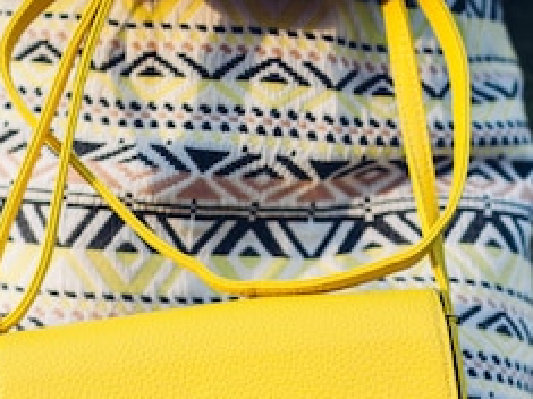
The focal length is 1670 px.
The yellow bag strap appears at a camera distance of 0.778 m.
Measured point to point, the yellow bag strap at pixel 155,241 and the aztec print skirt at pixel 241,193 are 0.083 m apart.
